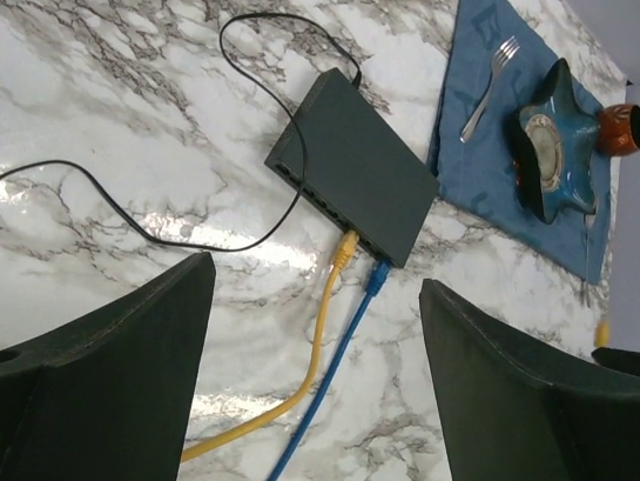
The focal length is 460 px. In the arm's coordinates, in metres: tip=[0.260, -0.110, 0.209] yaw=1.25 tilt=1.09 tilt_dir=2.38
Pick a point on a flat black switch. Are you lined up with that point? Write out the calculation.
Flat black switch: at (354, 168)
Where the gripper would land if lowered vertically: (136, 275)
Gap right in the picture ≈ 0.166 m
Gap up in the picture ≈ 0.085 m
Picture right, in the arm's axes = (cos(yaw), sin(yaw)) = (cos(1.25), sin(1.25)) = (0.315, 0.949)
Picture up, in the arm's axes = (-sin(yaw), cos(yaw)) = (-0.949, 0.315)
Move = gap right × picture right + gap up × picture up = 0.166 × (0.315, 0.949) + 0.085 × (-0.949, 0.315) = (-0.028, 0.184) m
Goal = tip + move = (0.260, -0.110) + (-0.028, 0.184) = (0.232, 0.074) m
Length of the move = √((-0.028)² + 0.184²) = 0.186 m
Lined up (within 0.02 m)? 0.186 ≥ 0.02, so no
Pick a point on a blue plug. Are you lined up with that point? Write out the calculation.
Blue plug: at (377, 274)
Where the gripper would land if lowered vertically: (136, 275)
Gap right in the picture ≈ 0.202 m
Gap up in the picture ≈ -0.005 m
Picture right, in the arm's axes = (cos(yaw), sin(yaw)) = (cos(1.25), sin(1.25)) = (0.315, 0.949)
Picture up, in the arm's axes = (-sin(yaw), cos(yaw)) = (-0.949, 0.315)
Move = gap right × picture right + gap up × picture up = 0.202 × (0.315, 0.949) + (-0.005) × (-0.949, 0.315) = (0.068, 0.190) m
Goal = tip + move = (0.260, -0.110) + (0.068, 0.190) = (0.328, 0.080) m
Length of the move = √(0.068² + 0.190²) = 0.202 m
Lined up (within 0.02 m)? 0.202 ≥ 0.02, so no
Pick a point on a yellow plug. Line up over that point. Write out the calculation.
Yellow plug: at (343, 253)
Where the gripper would land if lowered vertically: (136, 275)
Gap right in the picture ≈ 0.163 m
Gap up in the picture ≈ 0.014 m
Picture right, in the arm's axes = (cos(yaw), sin(yaw)) = (cos(1.25), sin(1.25)) = (0.315, 0.949)
Picture up, in the arm's axes = (-sin(yaw), cos(yaw)) = (-0.949, 0.315)
Move = gap right × picture right + gap up × picture up = 0.163 × (0.315, 0.949) + 0.014 × (-0.949, 0.315) = (0.038, 0.159) m
Goal = tip + move = (0.260, -0.110) + (0.038, 0.159) = (0.298, 0.049) m
Length of the move = √(0.038² + 0.159²) = 0.163 m
Lined up to begin with (within 0.02 m)? 0.163 ≥ 0.02, so no
